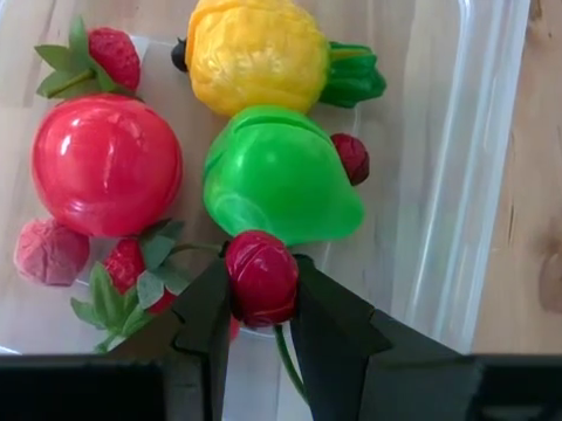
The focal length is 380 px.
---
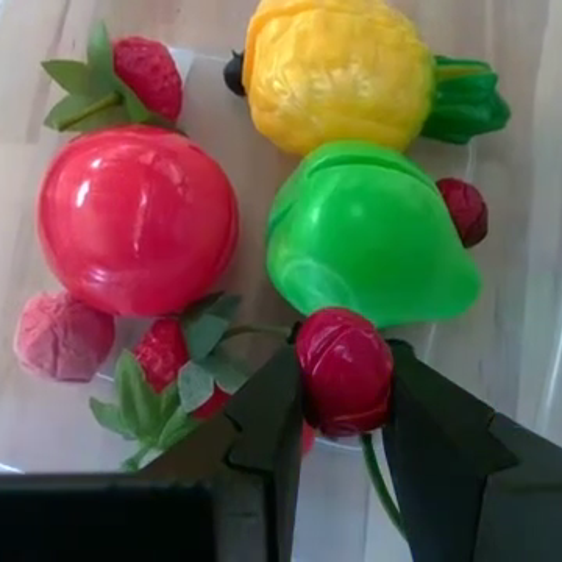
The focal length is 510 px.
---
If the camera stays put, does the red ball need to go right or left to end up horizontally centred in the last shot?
Right
